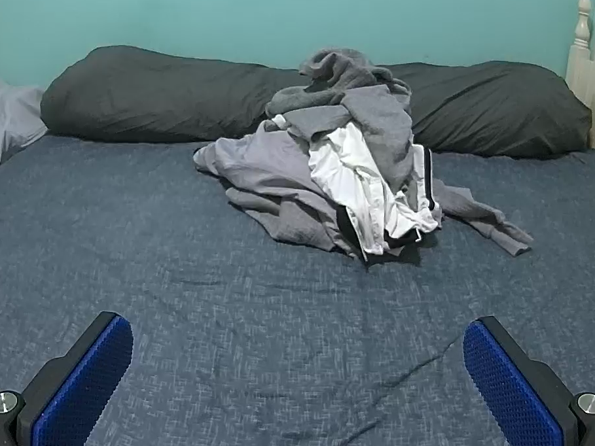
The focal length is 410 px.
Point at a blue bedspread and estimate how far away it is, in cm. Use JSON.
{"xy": [297, 433], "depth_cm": 42.4}
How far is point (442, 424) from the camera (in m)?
0.436
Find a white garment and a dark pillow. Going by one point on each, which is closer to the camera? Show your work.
White garment: at (345, 171), depth ≈ 76.8 cm
Dark pillow: at (486, 108), depth ≈ 112.8 cm
Compare the depths: 76.8 < 112.8
Closer to the camera: white garment
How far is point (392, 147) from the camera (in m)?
0.772
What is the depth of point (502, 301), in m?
0.635
